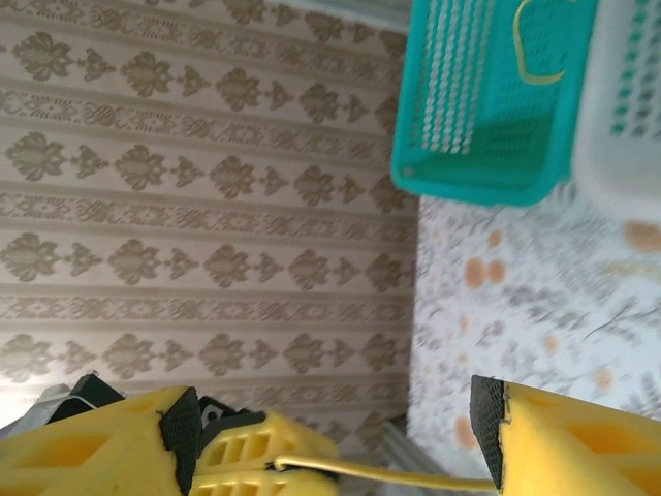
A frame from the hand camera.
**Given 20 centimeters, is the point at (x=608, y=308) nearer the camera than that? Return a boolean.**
false

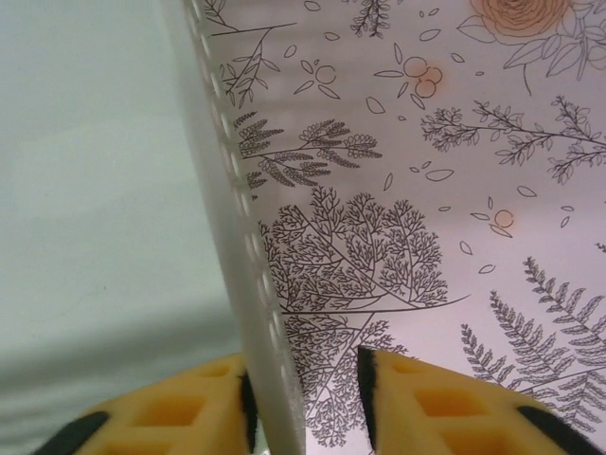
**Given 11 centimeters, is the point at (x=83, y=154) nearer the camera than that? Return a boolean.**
false

